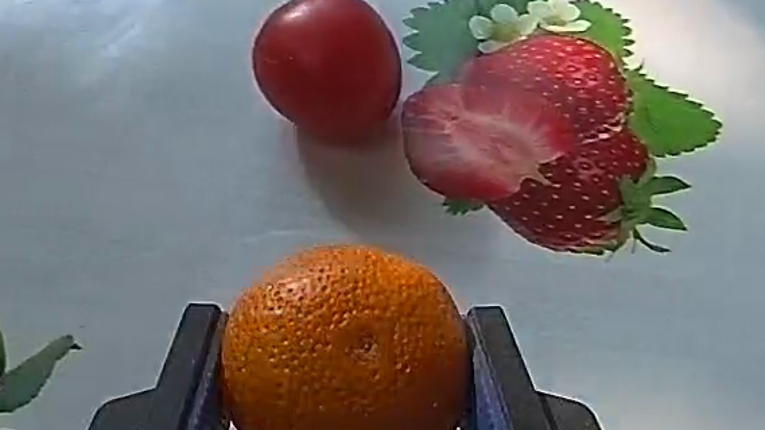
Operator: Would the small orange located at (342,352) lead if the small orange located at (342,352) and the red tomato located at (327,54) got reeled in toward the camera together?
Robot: yes
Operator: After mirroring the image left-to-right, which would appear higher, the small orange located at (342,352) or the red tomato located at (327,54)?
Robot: the red tomato
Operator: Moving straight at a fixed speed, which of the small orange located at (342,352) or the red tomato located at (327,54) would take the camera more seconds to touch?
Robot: the red tomato
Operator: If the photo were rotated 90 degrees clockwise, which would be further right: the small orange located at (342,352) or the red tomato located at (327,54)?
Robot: the red tomato
